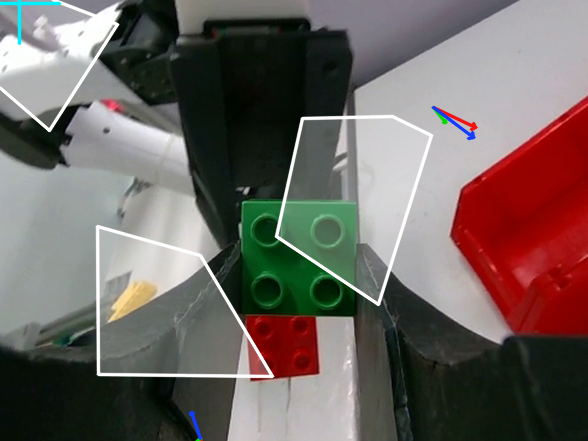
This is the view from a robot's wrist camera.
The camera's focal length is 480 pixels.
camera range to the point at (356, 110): 28.0 inches.
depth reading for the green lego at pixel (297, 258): 5.3 inches.
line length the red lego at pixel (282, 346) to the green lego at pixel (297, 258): 3.6 inches.
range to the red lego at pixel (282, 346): 8.4 inches.
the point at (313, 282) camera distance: 5.2 inches.
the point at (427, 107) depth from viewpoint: 24.1 inches.
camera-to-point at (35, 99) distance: 15.8 inches.
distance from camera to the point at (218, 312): 4.1 inches.
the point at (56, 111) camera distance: 17.9 inches.
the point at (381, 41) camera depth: 27.9 inches.
